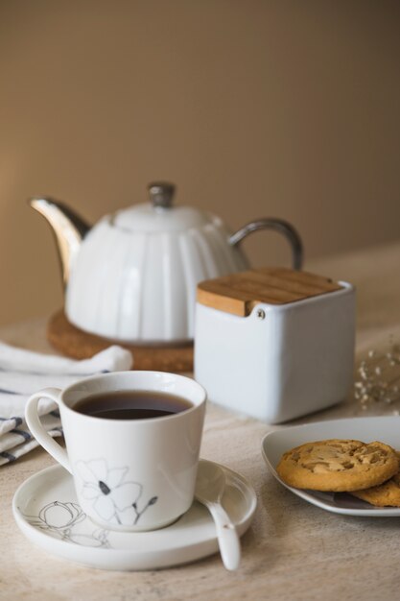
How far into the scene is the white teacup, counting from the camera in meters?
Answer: 0.783 m
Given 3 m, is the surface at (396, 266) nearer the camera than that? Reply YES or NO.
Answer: YES
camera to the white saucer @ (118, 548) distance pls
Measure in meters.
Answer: 0.792 m
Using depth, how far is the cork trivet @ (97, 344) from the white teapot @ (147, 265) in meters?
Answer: 0.080 m
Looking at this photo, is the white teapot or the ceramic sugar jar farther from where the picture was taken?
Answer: the white teapot
